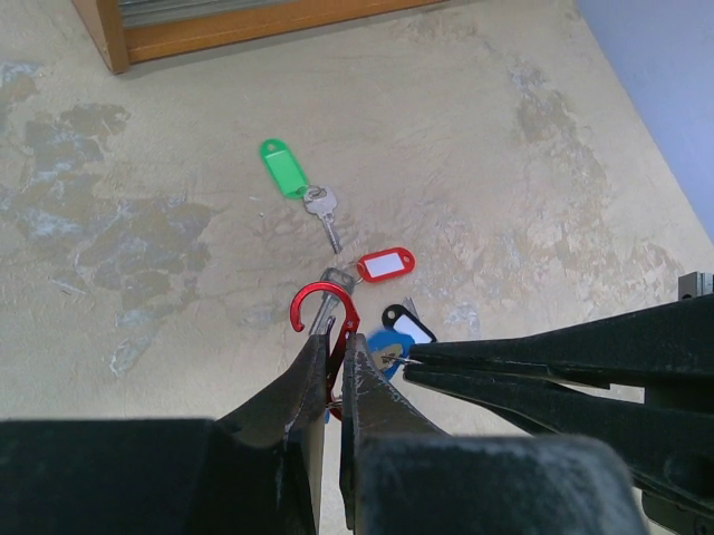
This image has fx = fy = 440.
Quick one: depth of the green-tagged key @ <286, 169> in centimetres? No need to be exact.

It's 31 centimetres away.

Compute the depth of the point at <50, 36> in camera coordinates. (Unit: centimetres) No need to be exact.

It's 28 centimetres away.

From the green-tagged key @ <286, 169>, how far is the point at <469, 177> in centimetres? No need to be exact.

roughly 16 centimetres

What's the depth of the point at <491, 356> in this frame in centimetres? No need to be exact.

Approximately 12 centimetres.

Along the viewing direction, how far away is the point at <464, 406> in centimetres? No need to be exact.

Roughly 33 centimetres.

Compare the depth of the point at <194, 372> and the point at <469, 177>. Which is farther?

The point at <469, 177> is further.

